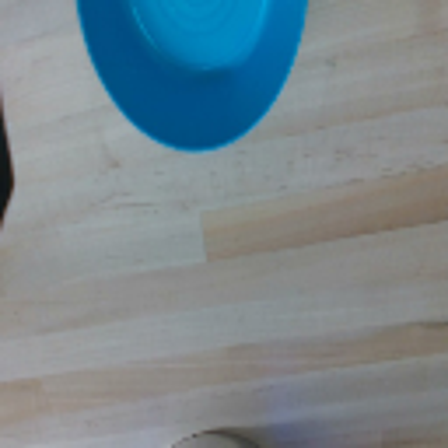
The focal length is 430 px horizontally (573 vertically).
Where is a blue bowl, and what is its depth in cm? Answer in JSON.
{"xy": [194, 75], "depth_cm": 27.3}
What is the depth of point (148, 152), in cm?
29.9
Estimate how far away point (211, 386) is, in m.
0.405
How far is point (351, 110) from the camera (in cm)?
28.4
